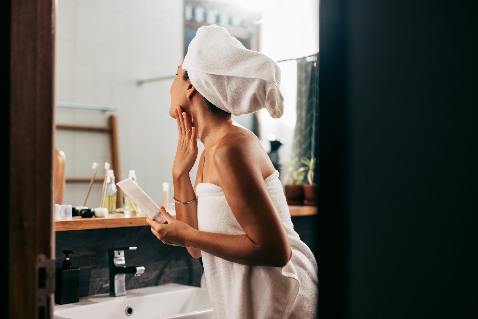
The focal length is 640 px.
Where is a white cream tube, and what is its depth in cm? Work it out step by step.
Pixel: (141, 200)
Edges: (122, 180), (164, 223)
Apparent size = sqrt((164 - 122)**2 + (223 - 180)**2) = 60 px
Physical size ~ 15.3 cm
Depth = focal length * physical size / apparent size = 640 * 15.3 / 60 = 163.2 cm
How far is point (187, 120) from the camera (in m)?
1.675
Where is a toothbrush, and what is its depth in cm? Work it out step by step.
Pixel: (104, 185)
Edges: (101, 207), (107, 161)
Apparent size = sqrt((107 - 101)**2 + (207 - 161)**2) = 46 px
Physical size ~ 16.2 cm
Depth = focal length * physical size / apparent size = 640 * 16.2 / 46 = 225.4 cm
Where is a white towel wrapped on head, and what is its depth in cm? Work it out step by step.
Pixel: (233, 73)
Edges: (189, 43), (283, 110)
Apparent size = sqrt((283 - 189)**2 + (110 - 43)**2) = 115 px
Physical size ~ 27.9 cm
Depth = focal length * physical size / apparent size = 640 * 27.9 / 115 = 155.3 cm
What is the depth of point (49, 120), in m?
1.191
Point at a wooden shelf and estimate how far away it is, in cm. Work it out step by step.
Pixel: (140, 221)
Edges: (56, 225), (316, 209)
Apparent size = sqrt((316 - 56)**2 + (225 - 209)**2) = 260 px
Physical size ~ 83.3 cm
Depth = focal length * physical size / apparent size = 640 * 83.3 / 260 = 205.0 cm
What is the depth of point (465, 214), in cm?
115.6
